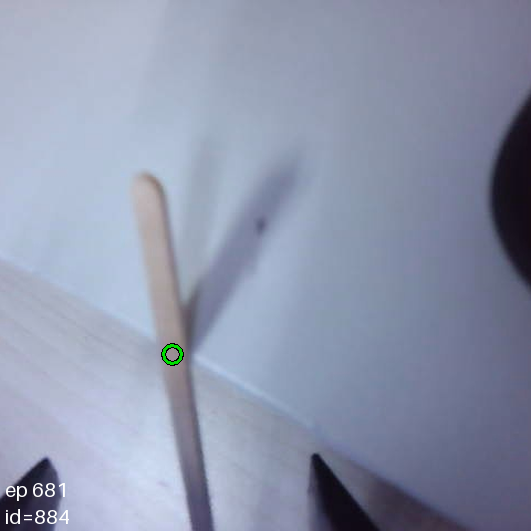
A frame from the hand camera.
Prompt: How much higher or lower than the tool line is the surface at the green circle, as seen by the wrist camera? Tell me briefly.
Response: Estimate: 28 mm up.

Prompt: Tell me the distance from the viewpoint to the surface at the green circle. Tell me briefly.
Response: Maybe 80 mm.

